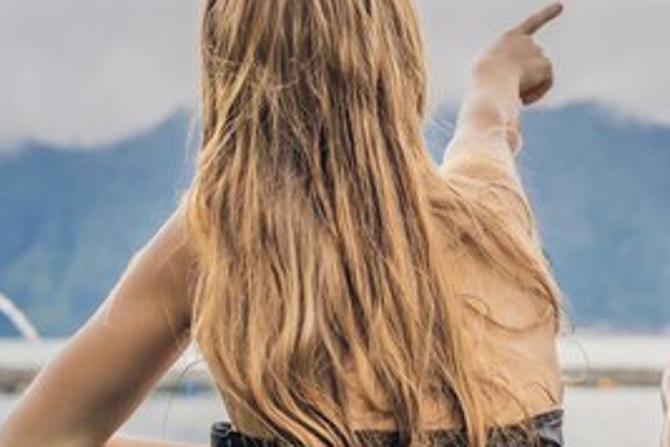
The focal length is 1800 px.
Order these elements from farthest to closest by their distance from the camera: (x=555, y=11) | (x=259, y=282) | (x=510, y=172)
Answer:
(x=555, y=11), (x=510, y=172), (x=259, y=282)

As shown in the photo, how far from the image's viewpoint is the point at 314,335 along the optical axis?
10.2 feet

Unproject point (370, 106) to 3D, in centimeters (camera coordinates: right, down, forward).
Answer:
(6, -21, 322)

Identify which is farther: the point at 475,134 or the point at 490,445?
the point at 475,134

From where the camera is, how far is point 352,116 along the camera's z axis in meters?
3.20

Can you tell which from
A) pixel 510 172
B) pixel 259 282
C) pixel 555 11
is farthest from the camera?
pixel 555 11

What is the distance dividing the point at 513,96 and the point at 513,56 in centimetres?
15

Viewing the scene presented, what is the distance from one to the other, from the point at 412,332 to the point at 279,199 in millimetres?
329

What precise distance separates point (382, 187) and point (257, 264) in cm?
26

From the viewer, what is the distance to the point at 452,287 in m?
3.28

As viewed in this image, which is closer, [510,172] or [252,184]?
[252,184]

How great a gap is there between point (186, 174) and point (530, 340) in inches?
29.3

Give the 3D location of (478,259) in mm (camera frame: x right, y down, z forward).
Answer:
(268, 69, 3383)

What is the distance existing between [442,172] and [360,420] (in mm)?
589

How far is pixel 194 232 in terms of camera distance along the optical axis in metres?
3.17

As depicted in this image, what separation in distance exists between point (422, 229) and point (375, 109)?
9.1 inches

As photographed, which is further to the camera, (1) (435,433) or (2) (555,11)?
(2) (555,11)

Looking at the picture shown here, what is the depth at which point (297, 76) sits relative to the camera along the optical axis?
127 inches

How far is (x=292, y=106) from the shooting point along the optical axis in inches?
126

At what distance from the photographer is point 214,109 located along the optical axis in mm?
3308

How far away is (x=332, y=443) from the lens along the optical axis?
3.15m

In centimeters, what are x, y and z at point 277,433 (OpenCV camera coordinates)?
(-10, 36, 317)

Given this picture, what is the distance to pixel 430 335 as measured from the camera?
10.5 ft
